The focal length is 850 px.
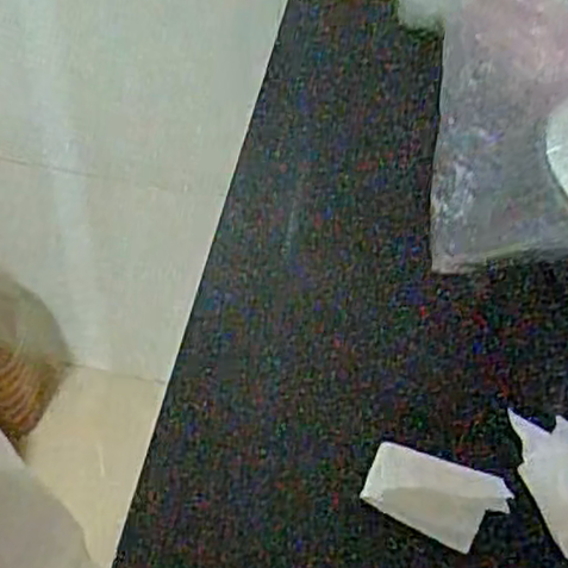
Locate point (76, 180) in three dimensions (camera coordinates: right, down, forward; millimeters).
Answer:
(-288, -144, 1159)

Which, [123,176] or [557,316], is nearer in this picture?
[557,316]

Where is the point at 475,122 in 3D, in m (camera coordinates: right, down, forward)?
(0.136, -0.116, 0.618)

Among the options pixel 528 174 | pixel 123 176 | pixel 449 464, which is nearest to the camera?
pixel 449 464

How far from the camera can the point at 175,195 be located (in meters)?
1.169

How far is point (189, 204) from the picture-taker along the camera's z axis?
1.185m

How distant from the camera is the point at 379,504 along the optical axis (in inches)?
19.01

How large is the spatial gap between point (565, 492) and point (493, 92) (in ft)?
0.971

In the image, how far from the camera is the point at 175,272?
131.4 centimetres

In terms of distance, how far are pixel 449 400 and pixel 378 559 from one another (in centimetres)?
10.2

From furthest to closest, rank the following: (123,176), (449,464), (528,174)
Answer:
(123,176), (528,174), (449,464)

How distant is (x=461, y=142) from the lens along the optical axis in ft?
1.997

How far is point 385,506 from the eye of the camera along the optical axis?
48.2cm

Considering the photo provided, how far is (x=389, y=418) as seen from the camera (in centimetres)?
50.5

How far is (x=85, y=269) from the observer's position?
1.316 m

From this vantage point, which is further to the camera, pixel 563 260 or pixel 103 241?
pixel 103 241

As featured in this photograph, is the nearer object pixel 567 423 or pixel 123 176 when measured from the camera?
pixel 567 423

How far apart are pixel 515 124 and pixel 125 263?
817 millimetres

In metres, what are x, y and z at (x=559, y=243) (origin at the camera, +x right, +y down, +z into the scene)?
(0.165, -0.025, 0.526)

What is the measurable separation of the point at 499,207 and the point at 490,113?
3.92 inches

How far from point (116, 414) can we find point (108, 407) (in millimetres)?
19

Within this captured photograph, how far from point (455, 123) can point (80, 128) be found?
0.597 meters

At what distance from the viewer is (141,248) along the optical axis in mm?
1275
